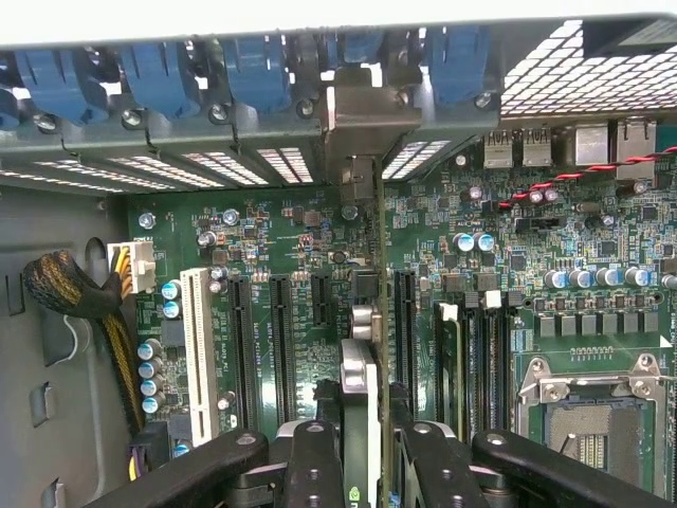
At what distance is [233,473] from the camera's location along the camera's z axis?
90 millimetres

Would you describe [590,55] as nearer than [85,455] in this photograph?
Yes

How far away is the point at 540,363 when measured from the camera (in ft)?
0.692

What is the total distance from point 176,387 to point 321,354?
7.6cm

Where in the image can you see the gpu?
[365, 350]

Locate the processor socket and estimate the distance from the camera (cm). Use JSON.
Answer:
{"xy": [592, 424], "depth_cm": 21.3}

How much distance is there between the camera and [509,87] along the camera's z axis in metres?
0.130

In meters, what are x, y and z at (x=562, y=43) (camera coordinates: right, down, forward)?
(0.054, -0.052, 0.099)

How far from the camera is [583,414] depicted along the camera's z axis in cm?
21.2

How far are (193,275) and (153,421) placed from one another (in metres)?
0.081

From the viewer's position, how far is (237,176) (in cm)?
16.2

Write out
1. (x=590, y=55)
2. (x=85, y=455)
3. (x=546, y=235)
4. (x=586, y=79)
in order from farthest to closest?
(x=546, y=235) → (x=85, y=455) → (x=586, y=79) → (x=590, y=55)

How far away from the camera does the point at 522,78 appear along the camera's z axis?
0.403 feet

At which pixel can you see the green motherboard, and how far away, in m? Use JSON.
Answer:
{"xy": [276, 243], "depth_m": 0.207}

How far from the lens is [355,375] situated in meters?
0.135

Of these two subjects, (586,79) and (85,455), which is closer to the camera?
(586,79)

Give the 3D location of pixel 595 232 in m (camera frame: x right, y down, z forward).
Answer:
(0.129, -0.013, 0.208)

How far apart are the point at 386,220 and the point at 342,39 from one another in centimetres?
12.6

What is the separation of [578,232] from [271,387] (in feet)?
0.569

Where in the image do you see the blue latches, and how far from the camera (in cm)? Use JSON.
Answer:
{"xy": [255, 74], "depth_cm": 8.4}

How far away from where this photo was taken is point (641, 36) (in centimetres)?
7.1
